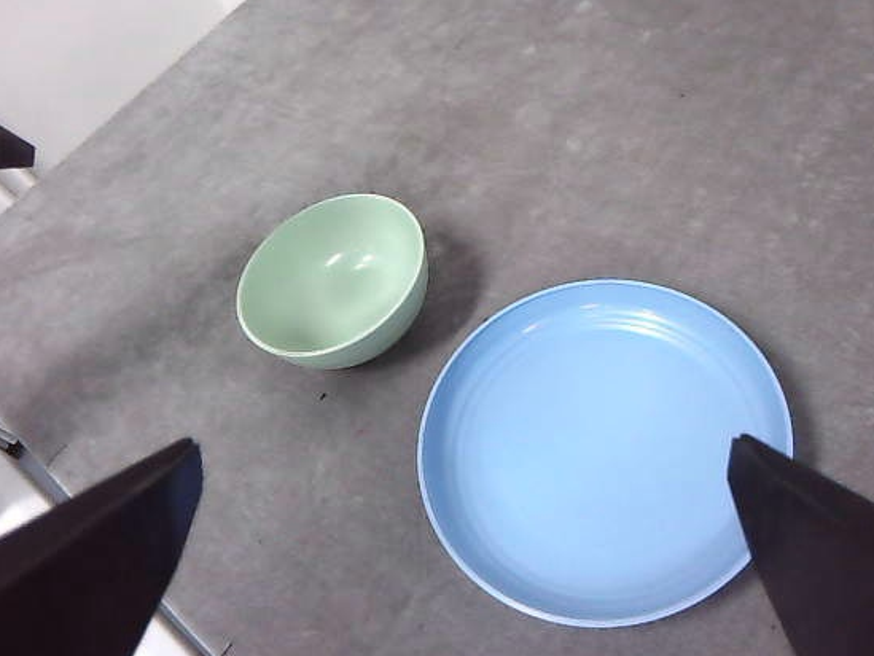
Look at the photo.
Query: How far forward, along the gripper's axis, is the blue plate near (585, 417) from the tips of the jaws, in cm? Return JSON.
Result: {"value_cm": 25.8}
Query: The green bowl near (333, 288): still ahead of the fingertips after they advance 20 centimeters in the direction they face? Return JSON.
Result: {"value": true}
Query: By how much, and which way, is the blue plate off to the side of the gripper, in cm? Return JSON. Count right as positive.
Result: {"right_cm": 7.0}
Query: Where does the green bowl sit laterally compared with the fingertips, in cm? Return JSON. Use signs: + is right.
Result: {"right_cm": -10.0}
